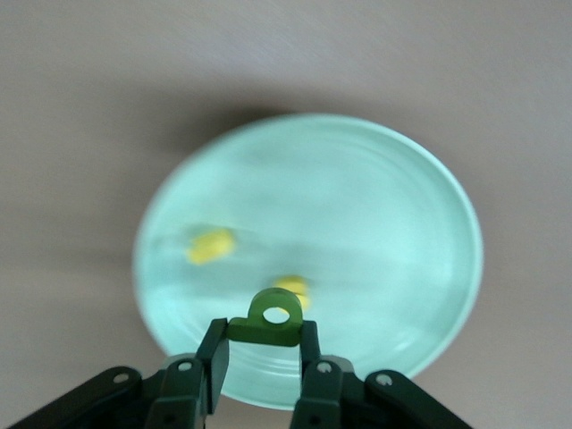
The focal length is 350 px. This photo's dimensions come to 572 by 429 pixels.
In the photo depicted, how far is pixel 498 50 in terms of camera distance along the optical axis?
0.180 meters

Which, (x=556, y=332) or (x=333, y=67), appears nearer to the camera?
(x=333, y=67)

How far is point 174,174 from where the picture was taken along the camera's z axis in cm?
19.8

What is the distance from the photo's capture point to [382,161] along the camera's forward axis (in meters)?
0.190

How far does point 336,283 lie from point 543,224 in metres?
0.139

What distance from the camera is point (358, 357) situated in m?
0.245

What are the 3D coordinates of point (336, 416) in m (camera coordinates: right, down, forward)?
(0.012, 0.051, 0.087)

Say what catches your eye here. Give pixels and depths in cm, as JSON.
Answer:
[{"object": "green plate", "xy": [357, 206], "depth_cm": 20.5}]

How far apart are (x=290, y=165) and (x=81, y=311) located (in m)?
0.172

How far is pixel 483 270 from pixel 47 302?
29.3 cm

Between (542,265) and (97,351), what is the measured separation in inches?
12.40

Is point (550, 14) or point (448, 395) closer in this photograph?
point (550, 14)

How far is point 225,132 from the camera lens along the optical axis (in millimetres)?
190

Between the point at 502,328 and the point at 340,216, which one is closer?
the point at 340,216

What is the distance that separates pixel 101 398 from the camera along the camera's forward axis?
0.320 feet

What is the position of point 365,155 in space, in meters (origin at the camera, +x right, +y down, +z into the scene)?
(0.042, -0.033, 0.189)

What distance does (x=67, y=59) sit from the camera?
17.3 centimetres

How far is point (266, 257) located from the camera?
0.217 m
